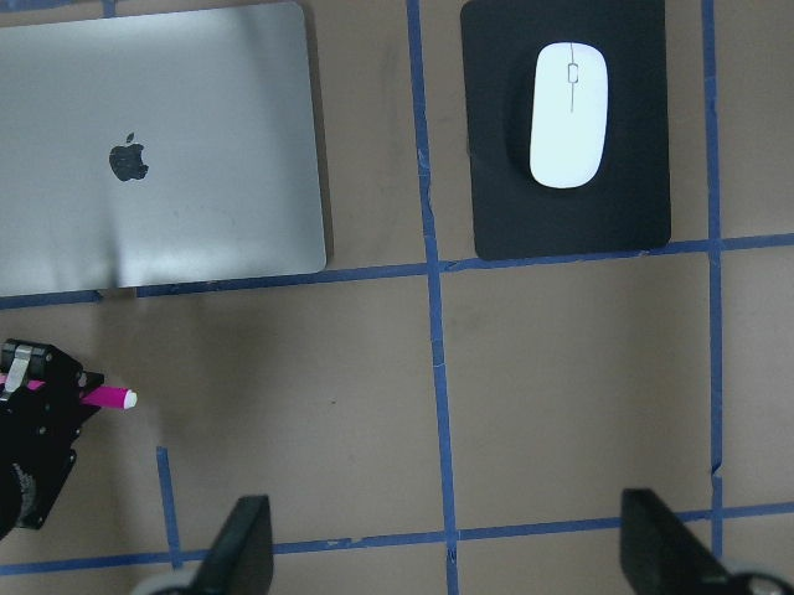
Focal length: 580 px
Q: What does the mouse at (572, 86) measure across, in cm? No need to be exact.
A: 6 cm
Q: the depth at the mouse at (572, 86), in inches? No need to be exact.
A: 17 in
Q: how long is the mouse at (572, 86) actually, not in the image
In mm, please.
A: 110 mm
